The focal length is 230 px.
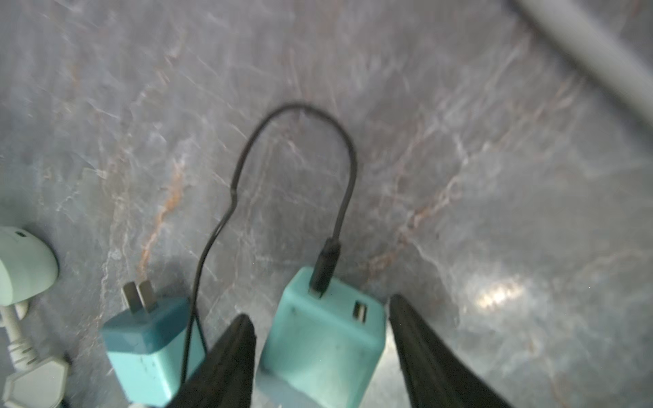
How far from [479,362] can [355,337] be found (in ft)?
0.195

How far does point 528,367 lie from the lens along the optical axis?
0.091 m

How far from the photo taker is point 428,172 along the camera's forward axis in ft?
0.315

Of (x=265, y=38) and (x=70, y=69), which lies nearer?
(x=265, y=38)

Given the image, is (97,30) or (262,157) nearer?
(262,157)

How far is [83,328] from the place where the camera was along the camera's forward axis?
163 mm

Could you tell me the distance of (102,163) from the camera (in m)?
0.148

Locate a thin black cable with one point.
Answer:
(353,169)

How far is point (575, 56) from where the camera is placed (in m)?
0.081

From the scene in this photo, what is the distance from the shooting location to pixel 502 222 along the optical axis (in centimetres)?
9.0

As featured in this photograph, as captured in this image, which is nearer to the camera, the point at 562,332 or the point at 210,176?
the point at 562,332

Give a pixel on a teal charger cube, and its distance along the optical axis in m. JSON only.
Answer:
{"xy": [324, 338], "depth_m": 0.082}

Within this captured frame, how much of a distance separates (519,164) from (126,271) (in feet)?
0.718

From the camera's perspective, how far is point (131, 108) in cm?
13.9

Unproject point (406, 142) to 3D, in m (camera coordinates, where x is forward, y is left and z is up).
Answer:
(0.098, -0.036, 0.024)

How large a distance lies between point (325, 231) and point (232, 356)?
58mm

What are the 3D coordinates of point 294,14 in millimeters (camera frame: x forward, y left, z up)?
(108, 14, 83)

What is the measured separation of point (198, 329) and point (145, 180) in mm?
89

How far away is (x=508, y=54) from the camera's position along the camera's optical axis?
0.086m
